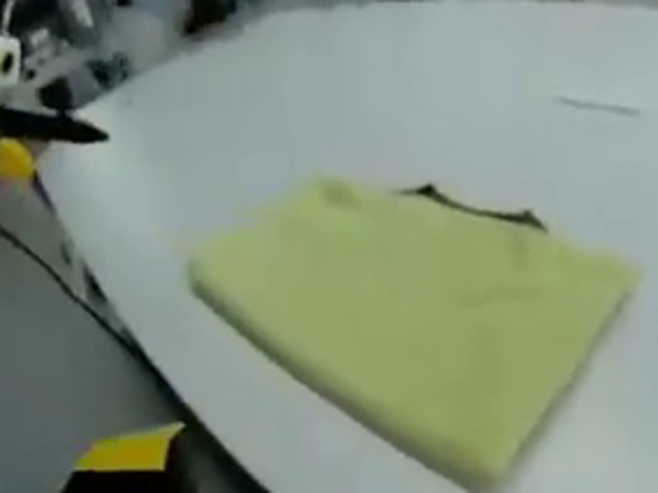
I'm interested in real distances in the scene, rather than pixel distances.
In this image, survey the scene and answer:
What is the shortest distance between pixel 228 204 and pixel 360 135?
206 millimetres

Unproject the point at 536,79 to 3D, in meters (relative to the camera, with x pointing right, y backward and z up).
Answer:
(0.305, -0.668, 0.256)

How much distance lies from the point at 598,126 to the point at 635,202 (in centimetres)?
16.7

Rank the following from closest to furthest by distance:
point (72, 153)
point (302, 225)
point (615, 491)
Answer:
point (615, 491) → point (302, 225) → point (72, 153)

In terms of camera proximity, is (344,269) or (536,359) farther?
(344,269)

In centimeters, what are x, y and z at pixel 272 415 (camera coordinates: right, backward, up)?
(-4.6, -34.3, -12.0)

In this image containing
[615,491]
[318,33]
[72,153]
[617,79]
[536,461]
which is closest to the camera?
[615,491]

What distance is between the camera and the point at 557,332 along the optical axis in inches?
11.84

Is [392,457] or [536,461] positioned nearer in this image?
[536,461]

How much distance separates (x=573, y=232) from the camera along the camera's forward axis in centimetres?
38.5

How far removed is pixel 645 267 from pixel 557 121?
0.940ft

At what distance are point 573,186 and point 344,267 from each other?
0.772 ft

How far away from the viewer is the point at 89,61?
492.7 cm

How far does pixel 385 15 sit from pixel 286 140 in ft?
2.681

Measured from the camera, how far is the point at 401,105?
28.37 inches

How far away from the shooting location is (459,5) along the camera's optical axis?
3.994 ft

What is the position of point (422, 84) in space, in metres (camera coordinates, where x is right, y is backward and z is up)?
(0.147, -0.776, 0.269)

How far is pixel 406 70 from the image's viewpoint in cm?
85.4

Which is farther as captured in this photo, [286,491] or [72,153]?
[72,153]

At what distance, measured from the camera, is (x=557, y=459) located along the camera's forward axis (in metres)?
0.242

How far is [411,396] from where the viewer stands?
0.301m

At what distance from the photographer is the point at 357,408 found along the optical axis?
318 mm

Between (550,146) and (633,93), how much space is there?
0.194 meters
